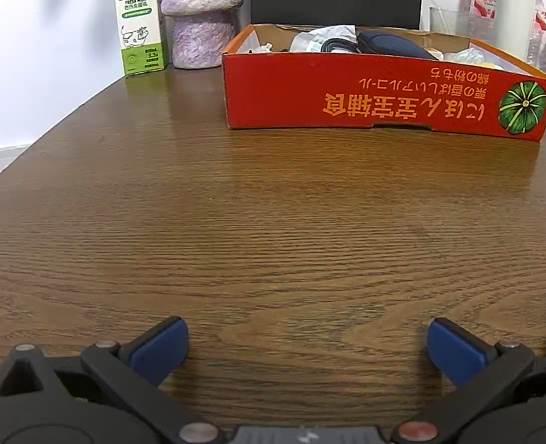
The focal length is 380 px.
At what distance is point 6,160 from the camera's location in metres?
0.811

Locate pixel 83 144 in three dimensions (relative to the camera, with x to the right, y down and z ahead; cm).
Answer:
(-19.4, -7.8, 34.2)

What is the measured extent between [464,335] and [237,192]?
175 millimetres

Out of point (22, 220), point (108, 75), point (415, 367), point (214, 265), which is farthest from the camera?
point (108, 75)

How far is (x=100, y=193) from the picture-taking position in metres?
0.261

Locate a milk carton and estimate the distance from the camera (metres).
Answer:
(138,10), 0.509 metres

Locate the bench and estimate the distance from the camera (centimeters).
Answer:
[313, 221], 21.9 centimeters

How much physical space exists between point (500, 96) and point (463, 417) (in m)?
0.326

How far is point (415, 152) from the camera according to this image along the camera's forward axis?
28.6 centimetres

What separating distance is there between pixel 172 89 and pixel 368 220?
1.176ft

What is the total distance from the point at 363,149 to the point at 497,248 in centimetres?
13.8

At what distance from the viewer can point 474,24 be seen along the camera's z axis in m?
0.504

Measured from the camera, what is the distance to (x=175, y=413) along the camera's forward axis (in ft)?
0.215

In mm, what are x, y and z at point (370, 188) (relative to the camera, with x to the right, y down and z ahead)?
(65, -23, 245)

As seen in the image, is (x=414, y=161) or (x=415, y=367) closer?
(x=415, y=367)

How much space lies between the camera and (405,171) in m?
0.261

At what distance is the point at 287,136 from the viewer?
0.314 metres

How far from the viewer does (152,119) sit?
0.377 m

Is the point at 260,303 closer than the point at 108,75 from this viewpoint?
Yes
